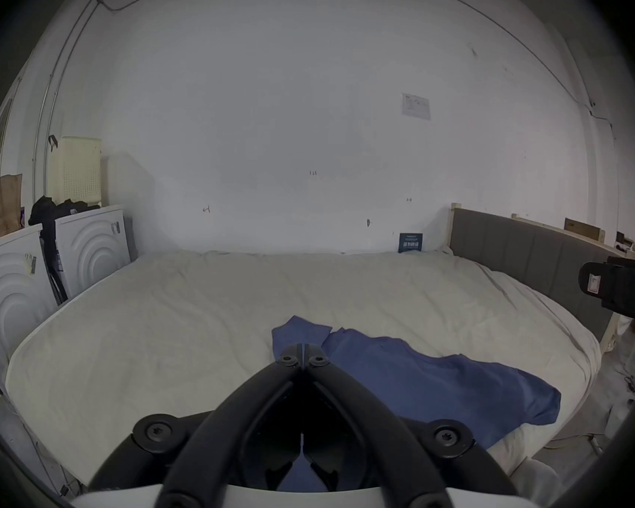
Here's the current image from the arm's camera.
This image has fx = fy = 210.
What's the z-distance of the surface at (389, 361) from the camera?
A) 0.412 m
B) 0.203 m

A)

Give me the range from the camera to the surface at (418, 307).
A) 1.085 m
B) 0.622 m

B)

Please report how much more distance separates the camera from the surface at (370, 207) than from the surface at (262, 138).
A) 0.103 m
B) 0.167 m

B)

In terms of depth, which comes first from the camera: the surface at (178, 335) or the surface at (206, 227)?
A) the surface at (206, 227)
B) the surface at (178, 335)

B)

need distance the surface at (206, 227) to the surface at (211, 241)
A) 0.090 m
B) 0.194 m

A)

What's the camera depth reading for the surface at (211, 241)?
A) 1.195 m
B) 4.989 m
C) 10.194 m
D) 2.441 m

A)

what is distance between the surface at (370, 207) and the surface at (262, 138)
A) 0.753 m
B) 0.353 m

A)

